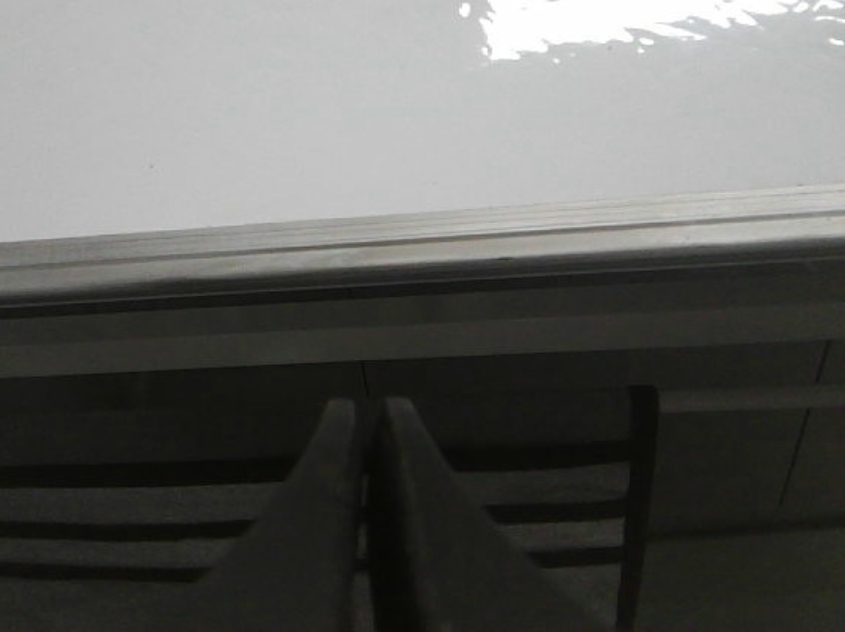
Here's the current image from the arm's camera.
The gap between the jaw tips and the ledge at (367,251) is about 130 millimetres.
